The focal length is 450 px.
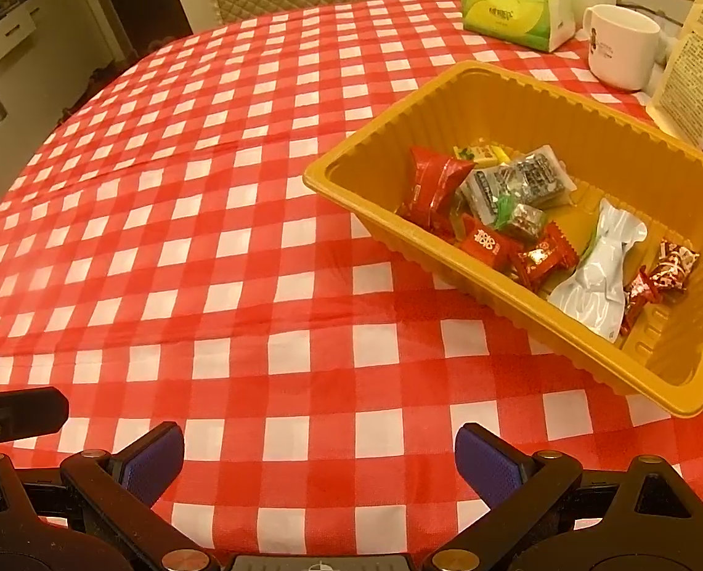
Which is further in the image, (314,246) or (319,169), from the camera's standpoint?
(314,246)

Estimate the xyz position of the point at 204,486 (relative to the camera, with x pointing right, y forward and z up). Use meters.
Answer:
(-0.088, 0.252, -0.122)

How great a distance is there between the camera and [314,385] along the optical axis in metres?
0.283

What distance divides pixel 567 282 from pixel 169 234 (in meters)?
0.331

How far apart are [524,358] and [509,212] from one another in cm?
10.6

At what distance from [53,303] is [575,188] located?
0.472 m

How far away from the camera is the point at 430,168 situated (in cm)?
32.3

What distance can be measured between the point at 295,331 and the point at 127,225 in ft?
0.767

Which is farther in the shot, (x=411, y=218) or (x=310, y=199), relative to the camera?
(x=310, y=199)

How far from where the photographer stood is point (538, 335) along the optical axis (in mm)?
269

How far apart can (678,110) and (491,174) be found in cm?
25.6

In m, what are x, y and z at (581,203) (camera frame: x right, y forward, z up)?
(0.189, 0.341, 0.069)

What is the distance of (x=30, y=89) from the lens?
2.003 meters

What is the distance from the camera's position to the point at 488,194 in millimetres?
329

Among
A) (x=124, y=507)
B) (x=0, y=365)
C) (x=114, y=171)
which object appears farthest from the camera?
(x=114, y=171)

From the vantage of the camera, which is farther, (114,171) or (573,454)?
(114,171)

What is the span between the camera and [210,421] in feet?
0.918

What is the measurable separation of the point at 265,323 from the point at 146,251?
157 mm

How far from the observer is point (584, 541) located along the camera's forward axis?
0.056 meters

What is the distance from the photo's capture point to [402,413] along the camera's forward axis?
26.4 centimetres

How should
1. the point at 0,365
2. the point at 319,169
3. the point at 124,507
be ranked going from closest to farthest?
the point at 124,507
the point at 319,169
the point at 0,365

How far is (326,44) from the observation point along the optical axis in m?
0.600

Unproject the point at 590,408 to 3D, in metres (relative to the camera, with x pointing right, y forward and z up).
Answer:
(0.145, 0.244, -0.071)
